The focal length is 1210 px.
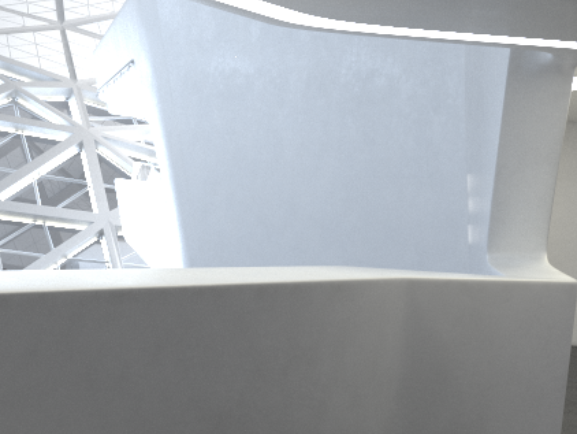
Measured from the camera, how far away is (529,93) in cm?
1269

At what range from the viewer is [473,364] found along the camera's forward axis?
11.2 metres

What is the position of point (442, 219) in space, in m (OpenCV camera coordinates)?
(2.13, 0.04, 16.66)

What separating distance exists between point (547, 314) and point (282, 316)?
3.65 metres

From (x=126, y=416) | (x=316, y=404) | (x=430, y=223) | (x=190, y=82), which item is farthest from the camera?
(x=190, y=82)

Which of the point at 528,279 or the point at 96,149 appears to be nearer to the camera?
the point at 528,279

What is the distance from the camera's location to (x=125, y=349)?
7612 mm

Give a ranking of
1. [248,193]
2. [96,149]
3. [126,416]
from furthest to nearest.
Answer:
[96,149] → [248,193] → [126,416]

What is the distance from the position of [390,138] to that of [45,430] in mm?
11177

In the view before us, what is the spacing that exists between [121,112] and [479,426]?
29.3 m

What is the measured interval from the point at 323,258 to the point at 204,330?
10.5 m

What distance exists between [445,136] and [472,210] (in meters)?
1.46

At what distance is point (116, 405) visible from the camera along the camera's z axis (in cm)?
760

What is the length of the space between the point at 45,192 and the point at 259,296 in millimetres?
42347

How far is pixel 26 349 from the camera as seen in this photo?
6902mm

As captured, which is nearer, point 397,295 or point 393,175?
point 397,295

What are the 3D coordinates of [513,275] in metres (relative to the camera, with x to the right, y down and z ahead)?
(2.32, 0.60, 12.35)

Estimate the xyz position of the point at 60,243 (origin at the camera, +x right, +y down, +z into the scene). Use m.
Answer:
(-9.08, 1.05, 49.38)

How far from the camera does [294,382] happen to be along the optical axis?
30.6 ft

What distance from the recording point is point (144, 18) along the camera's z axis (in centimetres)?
2392

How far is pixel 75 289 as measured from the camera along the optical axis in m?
7.21

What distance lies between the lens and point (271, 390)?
29.7 ft

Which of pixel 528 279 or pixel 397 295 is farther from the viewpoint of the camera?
pixel 528 279
